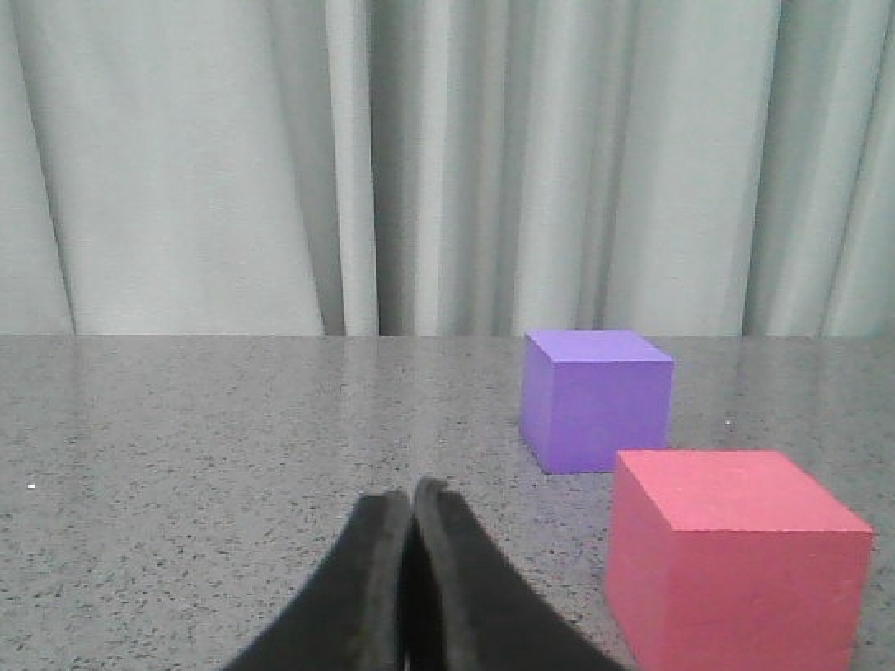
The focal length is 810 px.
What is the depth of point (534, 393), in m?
0.433
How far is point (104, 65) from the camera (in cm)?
60.0
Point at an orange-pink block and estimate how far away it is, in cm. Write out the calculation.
Position in the image: (739, 564)
Opposite edges: (607, 574), (864, 574)
Size in the image = 864 - 607 = 257 px
Physical size ≈ 8.3 cm
Distance from the camera = focal length × physical size / size in the image = 810 × 8.3 / 257 = 26.2 cm
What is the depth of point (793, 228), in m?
0.669
